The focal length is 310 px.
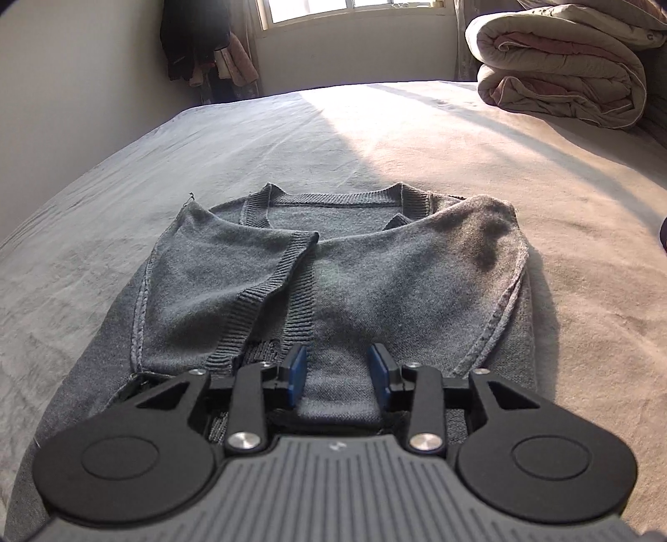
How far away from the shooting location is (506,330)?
142 mm

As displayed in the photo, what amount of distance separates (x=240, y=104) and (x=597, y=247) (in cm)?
137.4

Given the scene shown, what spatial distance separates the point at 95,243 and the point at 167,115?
6.887ft

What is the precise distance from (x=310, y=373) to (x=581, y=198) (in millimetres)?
321

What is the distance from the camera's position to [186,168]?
1.677 ft

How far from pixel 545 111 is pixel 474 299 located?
68.5cm

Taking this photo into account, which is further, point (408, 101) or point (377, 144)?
point (408, 101)

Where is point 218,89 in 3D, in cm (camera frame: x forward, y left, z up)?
(198.6, 92.1, 147.4)

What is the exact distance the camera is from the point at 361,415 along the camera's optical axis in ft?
0.37

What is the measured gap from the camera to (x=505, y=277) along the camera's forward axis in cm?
17.0

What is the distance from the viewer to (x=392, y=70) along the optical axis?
71.41 inches

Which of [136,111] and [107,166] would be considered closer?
[107,166]

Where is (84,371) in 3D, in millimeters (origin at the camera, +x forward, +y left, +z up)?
(159, 178, -67)

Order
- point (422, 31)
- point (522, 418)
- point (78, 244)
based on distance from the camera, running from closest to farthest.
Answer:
1. point (522, 418)
2. point (78, 244)
3. point (422, 31)

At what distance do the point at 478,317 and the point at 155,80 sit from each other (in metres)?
2.49

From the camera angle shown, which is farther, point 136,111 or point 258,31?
point 258,31

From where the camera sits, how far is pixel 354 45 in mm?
1762

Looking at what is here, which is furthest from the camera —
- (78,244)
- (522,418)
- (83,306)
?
(78,244)

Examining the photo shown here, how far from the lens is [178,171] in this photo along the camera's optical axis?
508 mm

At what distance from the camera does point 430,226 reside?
21.9 centimetres

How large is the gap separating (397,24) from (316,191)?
212.7cm

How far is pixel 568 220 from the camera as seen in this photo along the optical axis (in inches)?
8.80

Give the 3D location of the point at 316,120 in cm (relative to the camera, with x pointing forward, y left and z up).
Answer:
(60.5, 4.1, 33.4)
